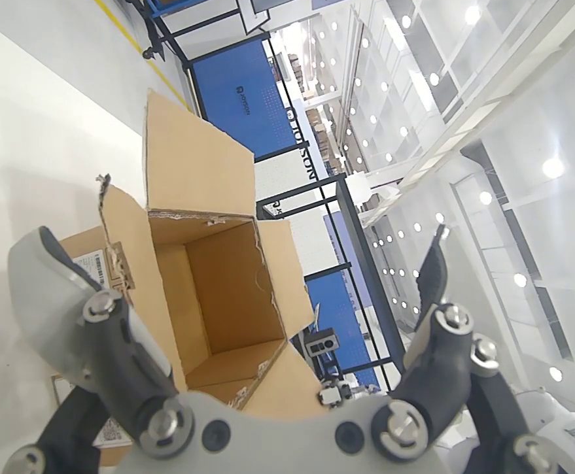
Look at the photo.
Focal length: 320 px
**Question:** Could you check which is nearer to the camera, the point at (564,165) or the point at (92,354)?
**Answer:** The point at (92,354).

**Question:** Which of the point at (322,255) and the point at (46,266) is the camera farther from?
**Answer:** The point at (322,255).

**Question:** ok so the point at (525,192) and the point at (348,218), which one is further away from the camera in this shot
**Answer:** The point at (525,192).

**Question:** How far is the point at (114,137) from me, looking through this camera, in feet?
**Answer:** 1.8 feet.

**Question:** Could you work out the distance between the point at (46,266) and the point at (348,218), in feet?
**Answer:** 3.8 feet.

